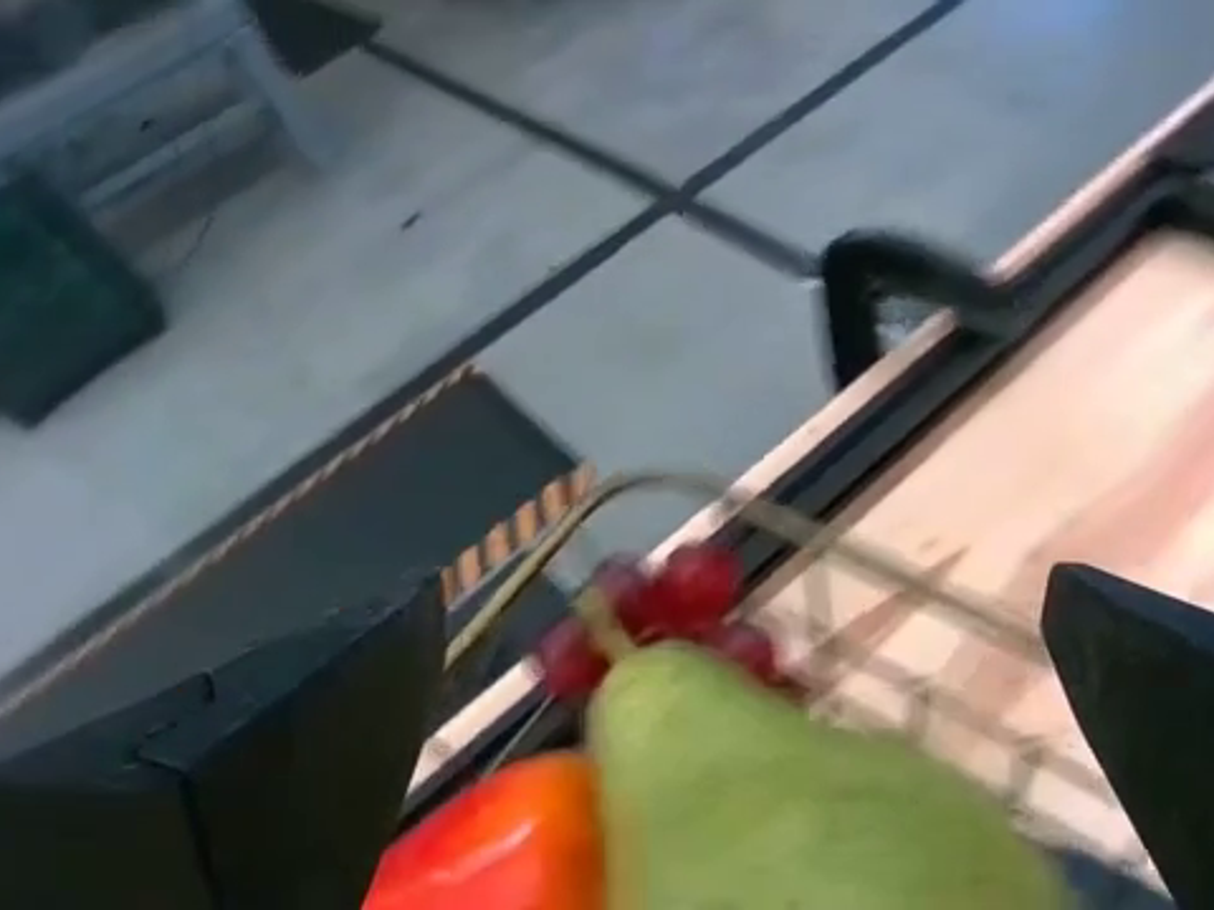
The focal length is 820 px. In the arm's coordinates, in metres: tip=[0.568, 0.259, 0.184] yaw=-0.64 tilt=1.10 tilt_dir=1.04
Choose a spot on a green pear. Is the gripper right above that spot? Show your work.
Green pear: pixel (790, 807)
Spot straight below the gripper: (783, 728)
Gap right in the picture ≈ 0.001 m
Gap up in the picture ≈ -0.016 m
Picture right, in the arm's axes = (cos(yaw), sin(yaw)) = (cos(-0.64), sin(-0.64)) = (0.802, -0.597)
Picture up, in the arm's axes = (-sin(yaw), cos(yaw)) = (0.597, 0.802)
Move = gap right * picture right + gap up * picture up = 0.001 * (0.802, -0.597) + (-0.016) * (0.597, 0.802) = (-0.009, -0.013) m
New position = tip + move = (0.568, 0.259) + (-0.009, -0.013) = (0.559, 0.246) m
Distance to move = sqrt((-0.009)^2 + (-0.013)^2) = 0.016 m
Lined up (within 0.02 m)? 0.016 < 0.02, so yes
